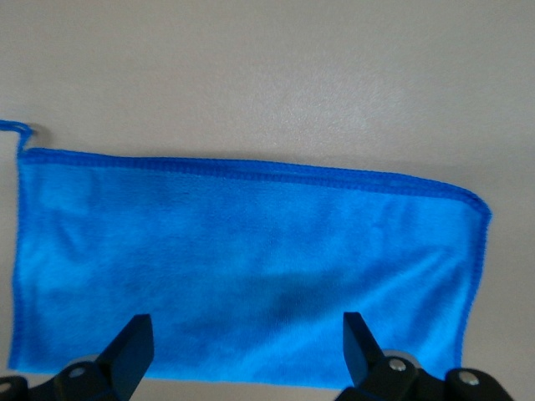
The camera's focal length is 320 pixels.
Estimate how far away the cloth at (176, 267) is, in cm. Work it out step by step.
Physical span ~ 29.6 cm
Edges: (17, 246), (469, 307)
Apparent span = sqrt((469 - 17)**2 + (307 - 246)**2) = 456 px
Depth = focal length * physical span / apparent span = 320 * 29.6 / 456 = 20.8 cm
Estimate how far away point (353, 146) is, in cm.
19.8
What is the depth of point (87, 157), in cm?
19.3
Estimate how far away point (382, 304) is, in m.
0.214
